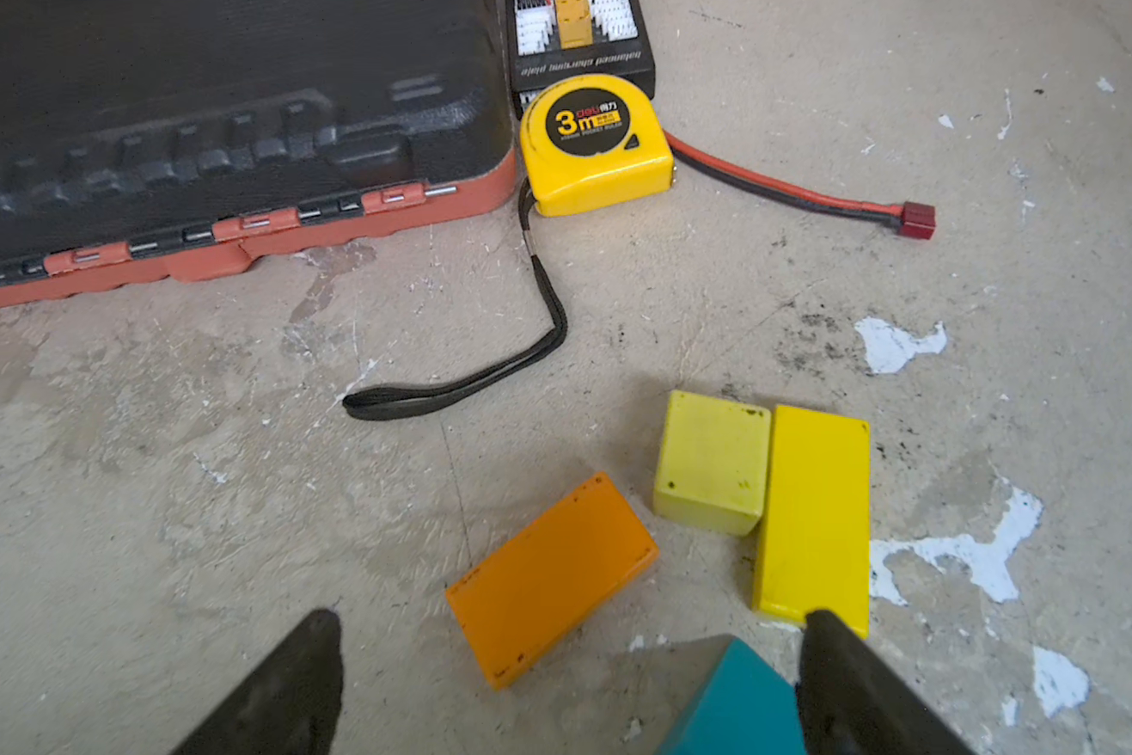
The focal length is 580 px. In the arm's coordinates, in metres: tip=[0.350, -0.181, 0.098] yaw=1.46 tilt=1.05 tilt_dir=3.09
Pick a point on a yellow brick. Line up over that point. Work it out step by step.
Yellow brick: pixel (815, 510)
Going straight down, the gripper lands at: (595, 683)
Offset right in the image ≈ 0.065 m
Offset up in the image ≈ 0.038 m
Image right, in the arm's axes = (cos(yaw), sin(yaw)) = (cos(1.46), sin(1.46)) = (0.111, 0.994)
Image up, in the arm's axes = (-sin(yaw), cos(yaw)) = (-0.994, 0.111)
Move = offset right × image right + offset up × image up = 0.065 × (0.111, 0.994) + 0.038 × (-0.994, 0.111) = (-0.031, 0.069) m
Goal = tip + move = (0.350, -0.181) + (-0.031, 0.069) = (0.319, -0.112) m
Length of the move = √((-0.031)² + 0.069²) = 0.076 m
Lined up before moving (within 0.02 m)? 0.076 ≥ 0.02, so no
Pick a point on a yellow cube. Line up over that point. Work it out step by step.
Yellow cube: pixel (713, 460)
Going straight down, the gripper lands at: (595, 683)
Offset right in the image ≈ 0.037 m
Offset up in the image ≈ 0.048 m
Image right, in the arm's axes = (cos(yaw), sin(yaw)) = (cos(1.46), sin(1.46)) = (0.111, 0.994)
Image up, in the arm's axes = (-sin(yaw), cos(yaw)) = (-0.994, 0.111)
Move = offset right × image right + offset up × image up = 0.037 × (0.111, 0.994) + 0.048 × (-0.994, 0.111) = (-0.044, 0.042) m
Goal = tip + move = (0.350, -0.181) + (-0.044, 0.042) = (0.306, -0.139) m
Length of the move = √((-0.044)² + 0.042²) = 0.061 m
Lined up before moving (within 0.02 m)? 0.061 ≥ 0.02, so no
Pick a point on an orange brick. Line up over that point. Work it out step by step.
Orange brick: pixel (553, 580)
Going straight down, the gripper lands at: (595, 683)
Offset right in the image ≈ -0.011 m
Offset up in the image ≈ 0.023 m
Image right, in the arm's axes = (cos(yaw), sin(yaw)) = (cos(1.46), sin(1.46)) = (0.111, 0.994)
Image up, in the arm's axes = (-sin(yaw), cos(yaw)) = (-0.994, 0.111)
Move = offset right × image right + offset up × image up = -0.011 × (0.111, 0.994) + 0.023 × (-0.994, 0.111) = (-0.024, -0.008) m
Goal = tip + move = (0.350, -0.181) + (-0.024, -0.008) = (0.326, -0.189) m
Length of the move = √((-0.024)² + (-0.008)²) = 0.025 m
Lined up before moving (within 0.02 m)? 0.025 ≥ 0.02, so no
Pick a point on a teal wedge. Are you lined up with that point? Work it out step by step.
Teal wedge: pixel (722, 746)
Going straight down, the gripper lands at: (595, 683)
Offset right in the image ≈ 0.031 m
Offset up in the image ≈ -0.014 m
Image right, in the arm's axes = (cos(yaw), sin(yaw)) = (cos(1.46), sin(1.46)) = (0.111, 0.994)
Image up, in the arm's axes = (-sin(yaw), cos(yaw)) = (-0.994, 0.111)
Move = offset right × image right + offset up × image up = 0.031 × (0.111, 0.994) + (-0.014) × (-0.994, 0.111) = (0.017, 0.029) m
Goal = tip + move = (0.350, -0.181) + (0.017, 0.029) = (0.367, -0.152) m
Length of the move = √(0.017² + 0.029²) = 0.034 m
Lined up (within 0.02 m)? 0.034 ≥ 0.02, so no
